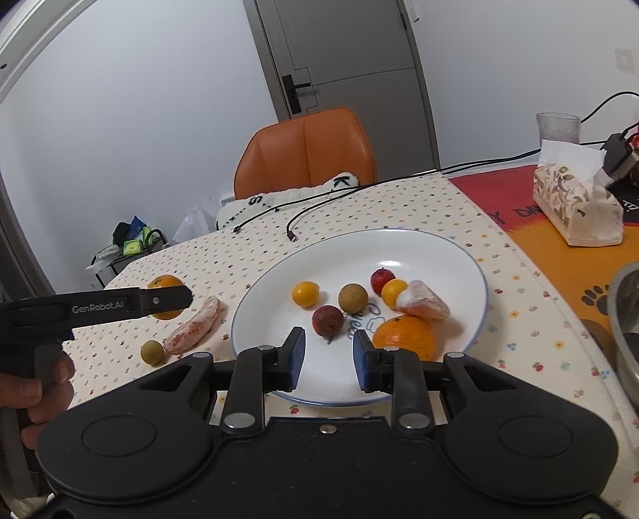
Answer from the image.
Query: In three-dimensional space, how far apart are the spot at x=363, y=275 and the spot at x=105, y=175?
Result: 7.0 ft.
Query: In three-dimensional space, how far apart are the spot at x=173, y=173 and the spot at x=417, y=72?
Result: 5.3 ft.
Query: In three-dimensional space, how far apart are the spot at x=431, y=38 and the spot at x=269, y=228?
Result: 4.6 ft.
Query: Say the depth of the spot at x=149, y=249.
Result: 5.5 ft.
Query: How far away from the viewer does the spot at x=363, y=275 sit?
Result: 1.0 ft.
